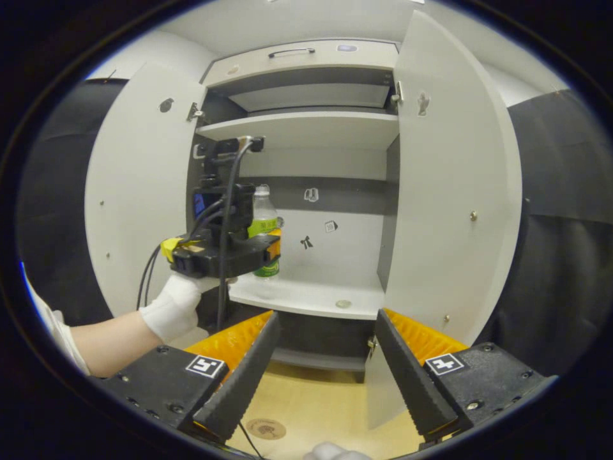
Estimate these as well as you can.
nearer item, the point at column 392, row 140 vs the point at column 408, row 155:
point at column 408, row 155
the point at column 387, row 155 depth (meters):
0.564
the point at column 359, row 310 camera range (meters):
0.401
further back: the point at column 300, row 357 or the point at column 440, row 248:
point at column 300, row 357
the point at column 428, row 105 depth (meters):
0.171
